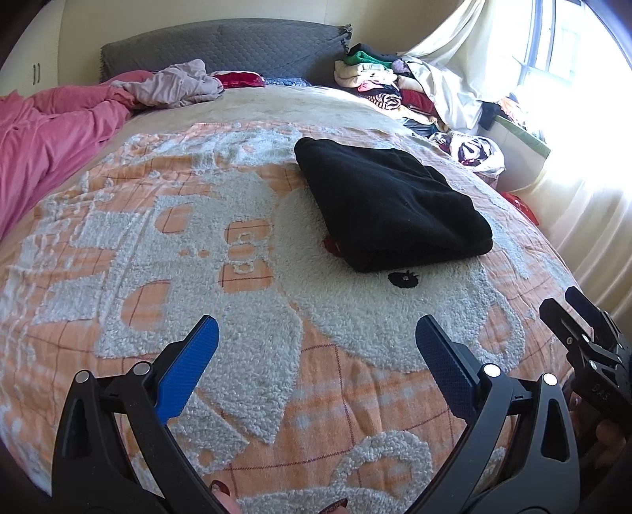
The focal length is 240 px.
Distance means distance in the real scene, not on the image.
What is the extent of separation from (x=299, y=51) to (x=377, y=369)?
2.15 meters

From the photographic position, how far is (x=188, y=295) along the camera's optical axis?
0.18m

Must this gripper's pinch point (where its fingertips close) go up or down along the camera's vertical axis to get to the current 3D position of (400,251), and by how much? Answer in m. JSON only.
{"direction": "up", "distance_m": 0.035}

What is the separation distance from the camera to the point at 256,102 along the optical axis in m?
0.86

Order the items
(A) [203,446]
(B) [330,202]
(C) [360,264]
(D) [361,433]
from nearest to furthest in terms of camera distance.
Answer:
(A) [203,446], (D) [361,433], (C) [360,264], (B) [330,202]

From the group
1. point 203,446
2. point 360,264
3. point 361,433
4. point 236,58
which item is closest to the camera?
point 203,446

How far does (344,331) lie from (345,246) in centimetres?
7.8

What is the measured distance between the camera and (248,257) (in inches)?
8.89

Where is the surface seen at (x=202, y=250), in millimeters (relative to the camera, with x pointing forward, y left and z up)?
(225, 112, 2)

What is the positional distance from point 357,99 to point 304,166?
1.19 meters

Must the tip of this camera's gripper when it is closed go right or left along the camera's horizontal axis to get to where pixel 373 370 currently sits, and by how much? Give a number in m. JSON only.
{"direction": "right", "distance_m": 0.042}

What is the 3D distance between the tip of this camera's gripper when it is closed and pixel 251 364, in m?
0.07

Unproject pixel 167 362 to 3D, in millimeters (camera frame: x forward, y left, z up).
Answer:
(69, 53, -40)

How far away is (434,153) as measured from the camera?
23.69 inches

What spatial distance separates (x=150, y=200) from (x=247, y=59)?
1.86 meters

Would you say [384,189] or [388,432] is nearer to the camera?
[388,432]

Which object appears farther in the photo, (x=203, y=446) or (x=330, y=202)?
(x=330, y=202)

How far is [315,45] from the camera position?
145.5 centimetres

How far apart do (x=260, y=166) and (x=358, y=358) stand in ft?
1.05

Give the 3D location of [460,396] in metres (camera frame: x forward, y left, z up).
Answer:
(0.061, -0.050, -0.049)

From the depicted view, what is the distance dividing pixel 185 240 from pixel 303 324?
15.2 cm

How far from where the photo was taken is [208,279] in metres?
0.20

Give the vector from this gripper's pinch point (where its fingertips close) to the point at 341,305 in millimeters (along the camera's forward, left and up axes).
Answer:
(67, -22, -9)

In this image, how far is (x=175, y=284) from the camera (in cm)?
18.8

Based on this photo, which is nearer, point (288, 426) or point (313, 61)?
point (288, 426)

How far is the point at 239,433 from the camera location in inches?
4.51

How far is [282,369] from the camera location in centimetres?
15.2
